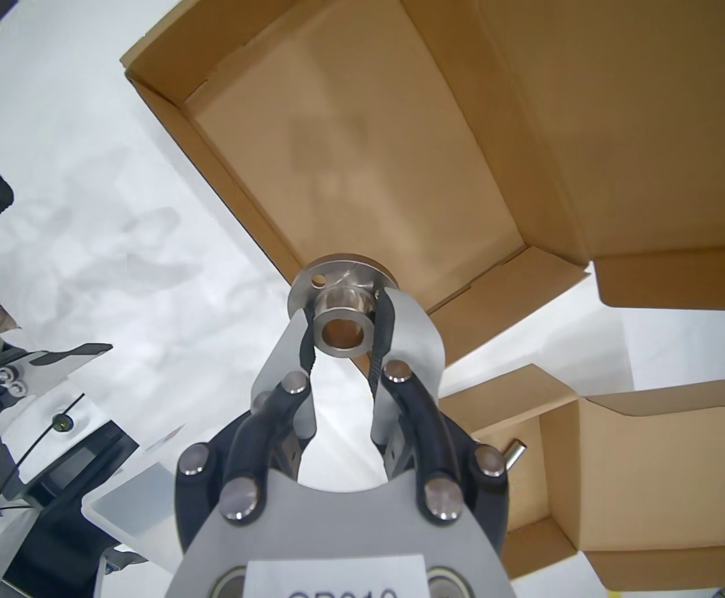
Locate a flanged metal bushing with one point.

(341, 309)

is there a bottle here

No

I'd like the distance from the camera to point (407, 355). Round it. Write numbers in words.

Nine centimetres

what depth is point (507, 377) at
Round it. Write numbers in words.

Thirty-three centimetres

